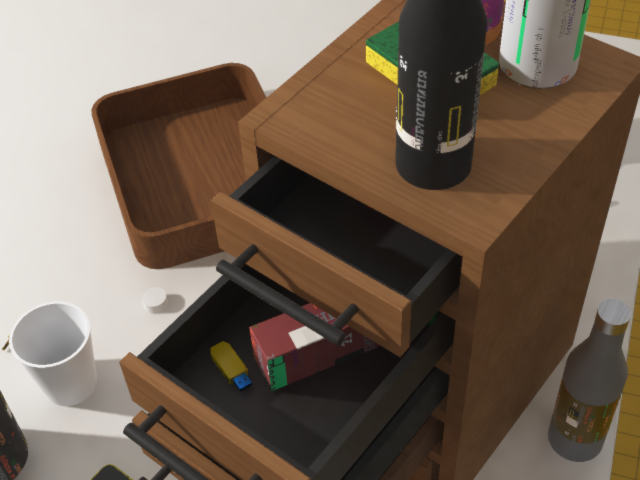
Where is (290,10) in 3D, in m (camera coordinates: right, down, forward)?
(-0.048, -0.370, 1.621)

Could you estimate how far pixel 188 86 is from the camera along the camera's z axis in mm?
1440

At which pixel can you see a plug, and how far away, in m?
[230, 365], 0.855 m

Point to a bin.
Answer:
(176,157)

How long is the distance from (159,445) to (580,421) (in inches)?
18.11

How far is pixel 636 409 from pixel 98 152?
120.1 centimetres

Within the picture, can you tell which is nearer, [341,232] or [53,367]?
[341,232]

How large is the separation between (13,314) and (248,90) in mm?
467

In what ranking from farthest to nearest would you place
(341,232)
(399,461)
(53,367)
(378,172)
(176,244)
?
(176,244) > (53,367) > (399,461) > (341,232) > (378,172)

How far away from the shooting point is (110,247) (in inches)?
51.48

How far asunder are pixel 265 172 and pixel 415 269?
148 millimetres

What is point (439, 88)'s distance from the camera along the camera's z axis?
696 mm

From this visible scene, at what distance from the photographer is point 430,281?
2.475ft

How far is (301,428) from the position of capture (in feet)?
2.702

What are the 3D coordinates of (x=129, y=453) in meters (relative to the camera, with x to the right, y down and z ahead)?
(-0.210, 0.236, 1.111)

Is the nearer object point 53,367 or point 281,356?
point 281,356

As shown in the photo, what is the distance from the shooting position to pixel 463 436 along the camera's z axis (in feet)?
3.100

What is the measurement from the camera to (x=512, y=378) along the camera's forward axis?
1001 millimetres

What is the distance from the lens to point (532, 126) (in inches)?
32.11
